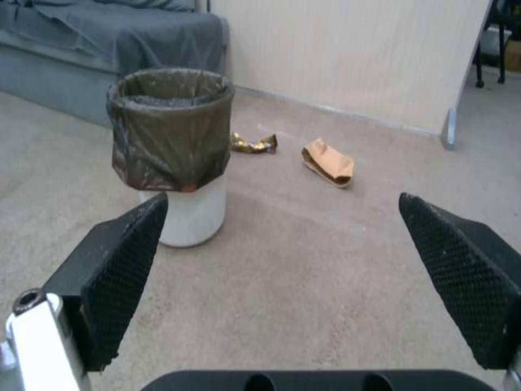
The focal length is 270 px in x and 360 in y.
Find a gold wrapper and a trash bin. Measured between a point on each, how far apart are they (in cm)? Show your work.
Gold wrapper: at (268, 144), depth ~ 100.8 cm
Trash bin: at (169, 114), depth ~ 41.1 cm
Offset across the image ~ 18.1 cm
Depth offset = 100.8 - 41.1 = 59.7 cm
Total distance = sqrt(offset across the image**2 + depth offset**2) = sqrt(18.1**2 + 59.7**2) = 62.4 cm
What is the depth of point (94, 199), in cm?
67.0
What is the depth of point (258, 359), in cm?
39.9
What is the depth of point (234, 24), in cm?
151.7
